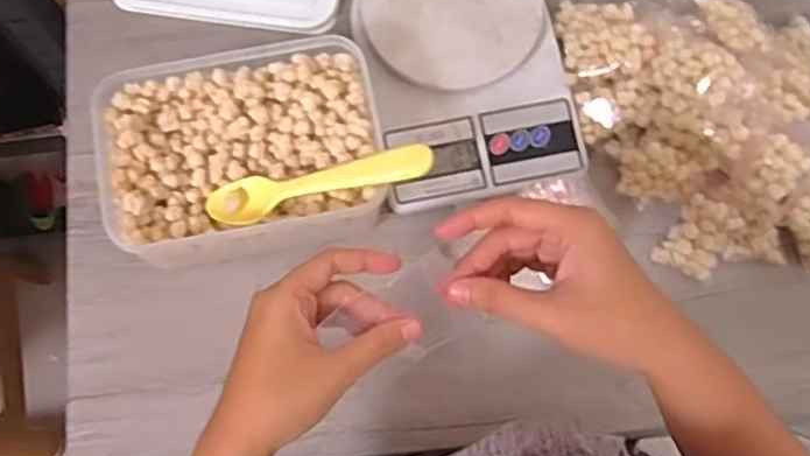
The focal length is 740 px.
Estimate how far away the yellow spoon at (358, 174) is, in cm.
48.4
